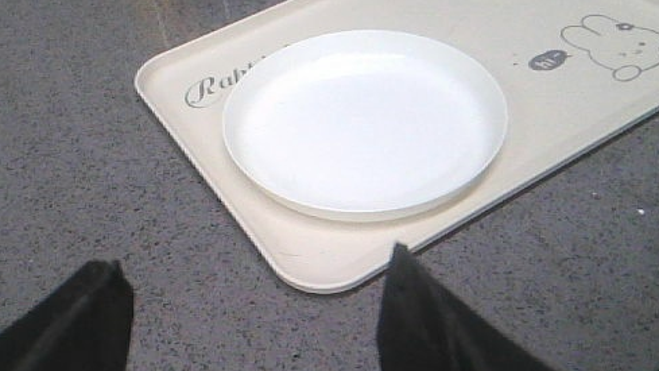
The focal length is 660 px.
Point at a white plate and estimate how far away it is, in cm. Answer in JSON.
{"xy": [367, 124], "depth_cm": 44.5}
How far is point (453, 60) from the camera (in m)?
0.469
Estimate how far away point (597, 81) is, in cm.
45.0
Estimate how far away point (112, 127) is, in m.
0.484
